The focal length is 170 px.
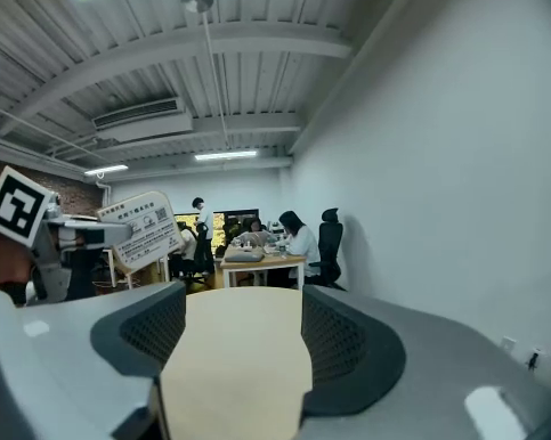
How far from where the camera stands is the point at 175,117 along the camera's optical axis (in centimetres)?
179.8

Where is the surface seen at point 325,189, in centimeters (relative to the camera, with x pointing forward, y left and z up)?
(249.1, -73.5, 42.8)

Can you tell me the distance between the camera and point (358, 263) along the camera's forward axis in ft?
6.24

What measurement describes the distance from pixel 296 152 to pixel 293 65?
1913 millimetres

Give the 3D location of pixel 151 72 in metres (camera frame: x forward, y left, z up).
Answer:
(1.203, 1.334, 1.658)

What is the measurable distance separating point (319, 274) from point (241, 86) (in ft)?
8.14

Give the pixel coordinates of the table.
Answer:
(238, 369)

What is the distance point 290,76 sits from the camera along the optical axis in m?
1.78

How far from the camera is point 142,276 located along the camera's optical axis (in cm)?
278.1

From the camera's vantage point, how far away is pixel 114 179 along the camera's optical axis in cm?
305.9

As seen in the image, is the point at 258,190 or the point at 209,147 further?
the point at 258,190

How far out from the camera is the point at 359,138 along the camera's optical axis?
5.280ft

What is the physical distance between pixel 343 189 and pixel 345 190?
2.7 cm

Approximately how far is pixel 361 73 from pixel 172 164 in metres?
3.90

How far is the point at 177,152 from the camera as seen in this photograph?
3548mm

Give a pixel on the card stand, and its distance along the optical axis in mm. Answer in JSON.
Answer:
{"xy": [140, 230], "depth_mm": 215}

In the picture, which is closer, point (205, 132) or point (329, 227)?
point (329, 227)

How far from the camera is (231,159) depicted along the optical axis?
143.77 inches
